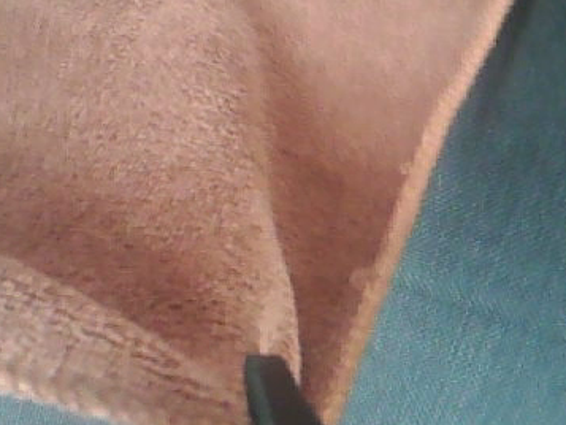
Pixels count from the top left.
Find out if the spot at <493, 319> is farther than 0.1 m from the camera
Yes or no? yes
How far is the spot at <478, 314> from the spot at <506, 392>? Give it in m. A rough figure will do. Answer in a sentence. My estimate is 0.03 m.
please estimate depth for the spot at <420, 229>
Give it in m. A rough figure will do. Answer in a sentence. The spot at <420, 229> sits about 0.27 m away.
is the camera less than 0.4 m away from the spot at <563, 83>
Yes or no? yes
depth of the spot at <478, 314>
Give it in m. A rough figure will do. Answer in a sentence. The camera is 0.27 m from the spot at <478, 314>.
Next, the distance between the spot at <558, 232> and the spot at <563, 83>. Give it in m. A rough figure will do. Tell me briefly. Estimated: 0.05 m.
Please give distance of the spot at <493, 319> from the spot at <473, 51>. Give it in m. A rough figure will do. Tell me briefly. Roughly 0.09 m in a straight line.
